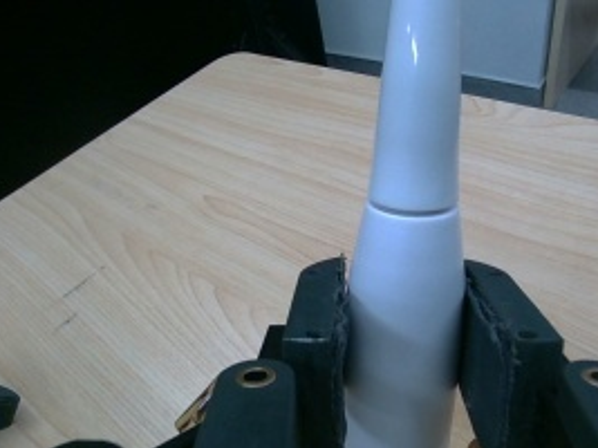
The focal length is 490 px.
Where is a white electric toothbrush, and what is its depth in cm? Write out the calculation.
Location: (406, 274)
Opposite edges: (352, 266), (462, 271)
Size in the image = sqrt((462 - 352)^2 + (271 - 266)^2) = 110 px
True size: about 2.0 cm
Depth = focal length * true size / size in the image = 490 * 2.0 / 110 = 8.9 cm
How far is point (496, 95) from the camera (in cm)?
136.2
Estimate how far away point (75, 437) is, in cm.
22.6
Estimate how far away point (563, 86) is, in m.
1.33
